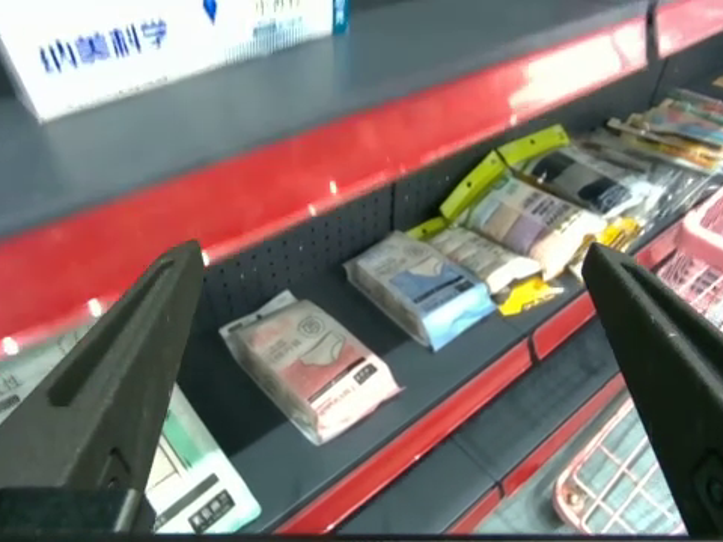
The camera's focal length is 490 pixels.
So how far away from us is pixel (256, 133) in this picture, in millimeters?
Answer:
Roughly 217mm from the viewpoint.
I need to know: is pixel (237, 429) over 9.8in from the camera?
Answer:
yes
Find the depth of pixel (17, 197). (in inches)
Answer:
Estimated at 7.4in.
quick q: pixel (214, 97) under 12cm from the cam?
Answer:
no
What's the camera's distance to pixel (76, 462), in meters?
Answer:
Pixel (76, 462) sits about 0.070m away.
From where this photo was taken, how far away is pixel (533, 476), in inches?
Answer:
About 37.6in from the camera.
